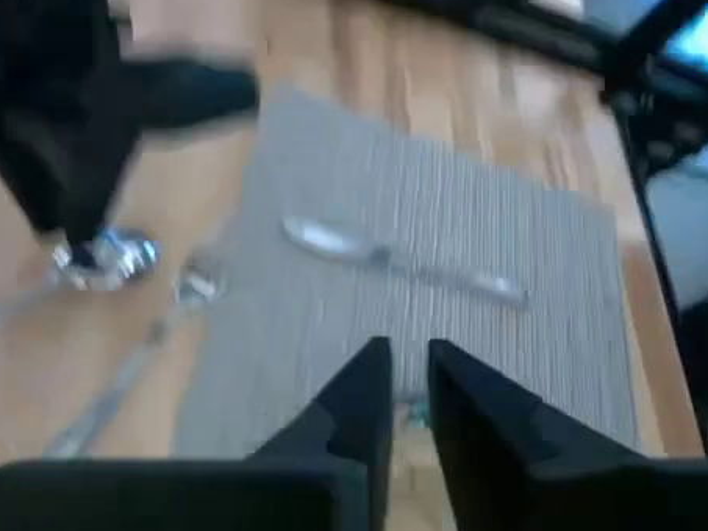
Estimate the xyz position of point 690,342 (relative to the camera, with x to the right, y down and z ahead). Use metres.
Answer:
(0.331, 0.076, 0.481)

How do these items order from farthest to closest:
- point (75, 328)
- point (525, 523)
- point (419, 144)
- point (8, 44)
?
1. point (419, 144)
2. point (75, 328)
3. point (8, 44)
4. point (525, 523)

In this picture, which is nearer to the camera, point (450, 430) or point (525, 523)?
point (525, 523)

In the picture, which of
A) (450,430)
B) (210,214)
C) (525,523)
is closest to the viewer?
(525,523)

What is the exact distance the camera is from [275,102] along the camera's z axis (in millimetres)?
422

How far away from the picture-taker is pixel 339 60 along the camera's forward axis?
46.9 centimetres

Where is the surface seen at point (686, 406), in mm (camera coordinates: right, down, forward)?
(306, 130, 448)

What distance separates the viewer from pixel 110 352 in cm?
30.3

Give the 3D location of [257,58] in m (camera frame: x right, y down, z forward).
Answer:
(-0.082, -0.176, 0.434)

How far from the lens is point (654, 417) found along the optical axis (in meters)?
0.428

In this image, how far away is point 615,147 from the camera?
56.8 cm

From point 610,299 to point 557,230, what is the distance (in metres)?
0.082

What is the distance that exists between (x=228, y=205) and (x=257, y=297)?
0.238 ft

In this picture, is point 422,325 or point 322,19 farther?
point 322,19

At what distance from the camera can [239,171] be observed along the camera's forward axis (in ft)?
1.258

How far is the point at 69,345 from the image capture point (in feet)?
0.973

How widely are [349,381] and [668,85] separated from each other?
72.8 cm

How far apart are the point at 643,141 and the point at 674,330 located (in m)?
0.337

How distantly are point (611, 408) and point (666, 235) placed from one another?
0.235 m

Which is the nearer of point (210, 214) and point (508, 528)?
point (508, 528)

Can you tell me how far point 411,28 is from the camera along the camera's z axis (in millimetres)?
524

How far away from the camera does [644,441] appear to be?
1.359 feet

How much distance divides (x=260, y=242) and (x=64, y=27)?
192 millimetres
